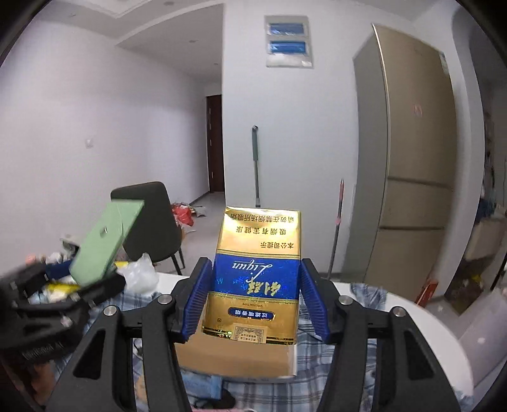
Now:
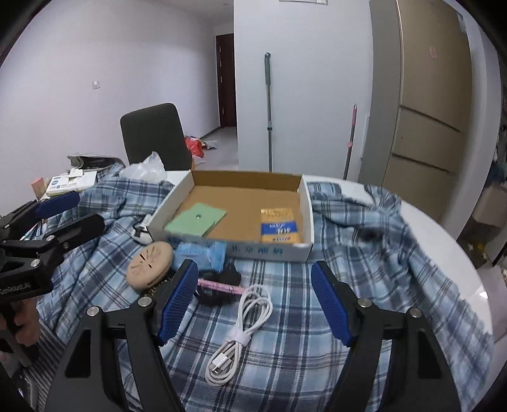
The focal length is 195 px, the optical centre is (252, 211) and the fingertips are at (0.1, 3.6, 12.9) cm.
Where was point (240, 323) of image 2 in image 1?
out of view
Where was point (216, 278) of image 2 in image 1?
[215, 406]
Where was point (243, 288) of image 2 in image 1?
[238, 409]
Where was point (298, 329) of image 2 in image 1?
out of view
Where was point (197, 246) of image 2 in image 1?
[197, 377]
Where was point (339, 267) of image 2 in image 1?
[318, 385]
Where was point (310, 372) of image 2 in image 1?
out of view
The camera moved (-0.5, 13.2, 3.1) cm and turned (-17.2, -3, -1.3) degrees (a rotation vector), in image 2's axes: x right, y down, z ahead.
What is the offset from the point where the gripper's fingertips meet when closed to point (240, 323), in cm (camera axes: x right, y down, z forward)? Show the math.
Match in image 1: out of view, so can't triangulate
Depth by eye ≈ 17.5 cm
Right of the camera ≈ -1.2 cm
Down from the camera ≈ 11.4 cm
Offset = (right, down, depth) - fingertips = (-1.2, 11.4, 17.5) - (0.1, 3.6, 12.9) = (-1.3, 7.8, 4.6) cm
If I closed now, would that point be between the fingertips? no
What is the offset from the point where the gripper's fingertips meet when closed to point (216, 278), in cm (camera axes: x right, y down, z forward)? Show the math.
Match in image 1: (215, 406)
Lens distortion: too large to triangulate
Depth by eye ≈ 21.0 cm
Right of the camera ≈ -4.1 cm
Down from the camera ≈ 7.6 cm
Offset = (right, down, depth) - fingertips = (-4.1, 7.6, 21.0) - (0.1, 3.6, 12.9) = (-4.2, 4.0, 8.1) cm
If I closed now, would that point be between the fingertips? no
